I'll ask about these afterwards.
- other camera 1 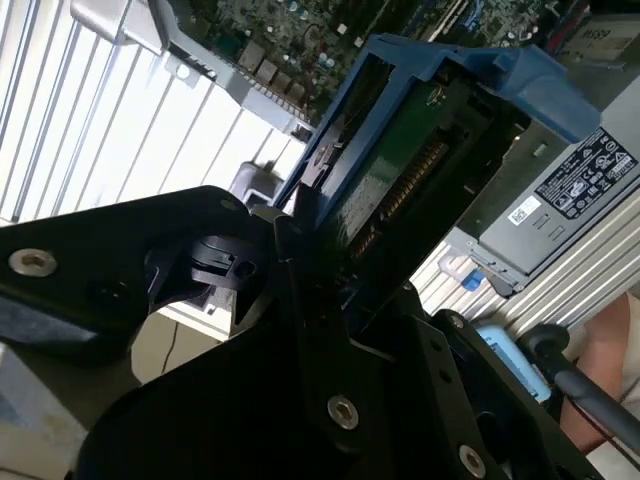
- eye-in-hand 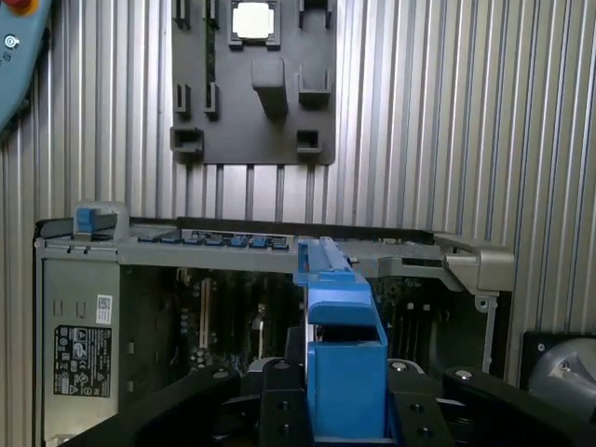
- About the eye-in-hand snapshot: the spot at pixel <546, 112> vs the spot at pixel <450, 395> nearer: The spot at pixel <450, 395>
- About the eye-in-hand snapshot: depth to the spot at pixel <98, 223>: 0.336 metres
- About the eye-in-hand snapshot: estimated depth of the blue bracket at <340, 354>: 0.096 metres
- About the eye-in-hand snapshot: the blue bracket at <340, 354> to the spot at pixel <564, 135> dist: 0.529 metres
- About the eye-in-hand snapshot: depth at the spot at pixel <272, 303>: 0.463 metres
